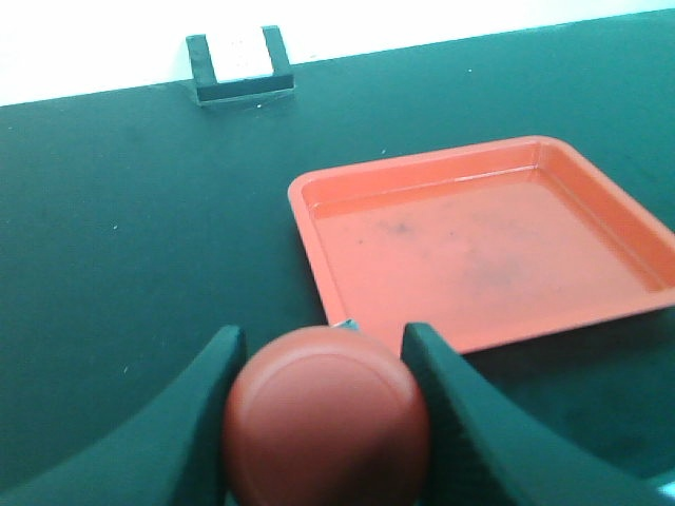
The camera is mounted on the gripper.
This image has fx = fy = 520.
**From the viewpoint of this shot, is the red-capped push-button switch at 327,422 under 20 centimeters away?**
yes

**Estimate the camera's range to the red tray at 307,211. [centimeters] Roughly is fine.**
It's roughly 53 centimeters from the lens.

**Quick one: point 230,264 nearer the lens than point 88,352?**
no

**So how far away from us is point 214,60 in this picture in centimeters? Roughly is fine.**
79 centimeters.

**Which of point 488,25 or point 323,487 is the shorter distance from the camera?**
point 323,487

**how much further back is point 363,237 compared to point 536,327
[centimeters] Roughly is fine.**
About 13 centimeters.

**Judging from the image, how far is the red-capped push-button switch at 327,422 from the red tray at 307,211 in centimeters? Roughly is fine.**
I'd say 44 centimeters.

